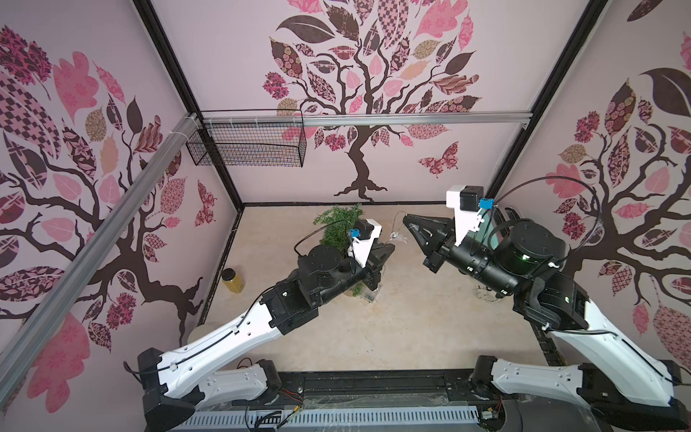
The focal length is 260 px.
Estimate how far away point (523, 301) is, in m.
0.381
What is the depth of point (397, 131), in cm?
102.7
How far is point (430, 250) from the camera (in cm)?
46.7
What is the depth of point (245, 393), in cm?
59.0
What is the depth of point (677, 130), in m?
0.546
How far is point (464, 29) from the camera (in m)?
0.759
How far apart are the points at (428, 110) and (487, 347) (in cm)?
83.4
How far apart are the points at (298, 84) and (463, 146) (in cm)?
69.5
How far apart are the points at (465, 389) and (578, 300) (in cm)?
51.4
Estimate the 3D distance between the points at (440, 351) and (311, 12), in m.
1.067
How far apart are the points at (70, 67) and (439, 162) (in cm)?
113.2
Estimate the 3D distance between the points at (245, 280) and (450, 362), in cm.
76.8
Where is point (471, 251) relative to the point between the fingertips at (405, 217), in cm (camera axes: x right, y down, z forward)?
9.2, 5.7, -7.0
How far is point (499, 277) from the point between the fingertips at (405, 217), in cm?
18.3
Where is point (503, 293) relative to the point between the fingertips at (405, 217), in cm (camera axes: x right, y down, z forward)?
13.6, 12.2, -8.4
